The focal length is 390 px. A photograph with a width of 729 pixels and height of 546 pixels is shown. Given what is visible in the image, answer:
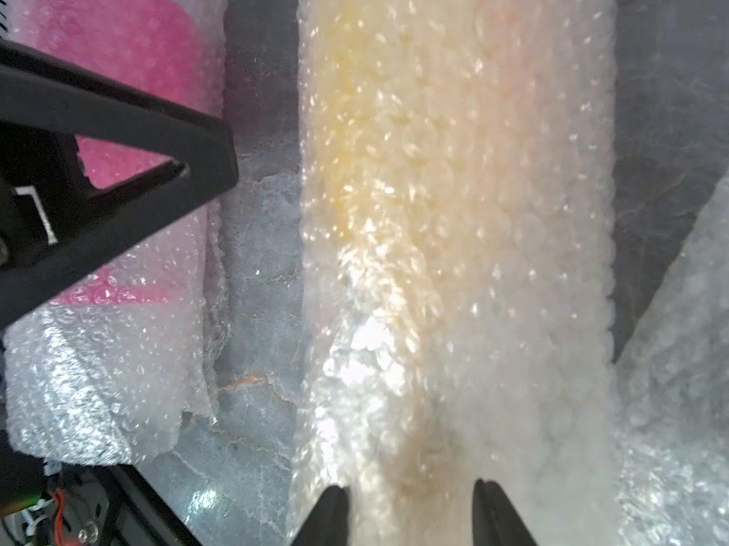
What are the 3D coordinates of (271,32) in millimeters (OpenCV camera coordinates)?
(-56, -140, 256)

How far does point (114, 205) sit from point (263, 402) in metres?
0.152

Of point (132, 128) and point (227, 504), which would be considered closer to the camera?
point (132, 128)

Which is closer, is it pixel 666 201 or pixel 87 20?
pixel 666 201

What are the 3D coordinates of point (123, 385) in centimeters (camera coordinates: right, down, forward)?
(-13.1, 5.8, 23.5)

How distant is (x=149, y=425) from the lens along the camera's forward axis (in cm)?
24.0

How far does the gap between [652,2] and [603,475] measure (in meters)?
0.169

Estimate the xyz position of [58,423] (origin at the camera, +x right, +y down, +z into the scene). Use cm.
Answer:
(-16.2, 7.6, 23.3)

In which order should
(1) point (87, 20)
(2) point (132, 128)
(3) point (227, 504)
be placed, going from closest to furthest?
(2) point (132, 128)
(1) point (87, 20)
(3) point (227, 504)

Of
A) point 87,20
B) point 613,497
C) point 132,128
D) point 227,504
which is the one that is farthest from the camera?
point 227,504

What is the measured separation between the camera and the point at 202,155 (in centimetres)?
12.1

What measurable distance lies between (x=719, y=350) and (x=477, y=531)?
0.109m

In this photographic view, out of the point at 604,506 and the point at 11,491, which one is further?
the point at 11,491

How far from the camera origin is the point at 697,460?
0.123m

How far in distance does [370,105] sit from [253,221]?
0.556 ft

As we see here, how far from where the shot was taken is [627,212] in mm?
140

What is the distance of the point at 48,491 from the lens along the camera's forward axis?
35.3 cm

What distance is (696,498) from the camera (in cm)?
12.3

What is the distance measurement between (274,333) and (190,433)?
0.103 metres

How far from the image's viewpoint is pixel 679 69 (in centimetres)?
13.3

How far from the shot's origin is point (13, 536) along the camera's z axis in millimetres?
387

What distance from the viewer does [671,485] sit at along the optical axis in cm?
12.7

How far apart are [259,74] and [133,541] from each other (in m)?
0.327
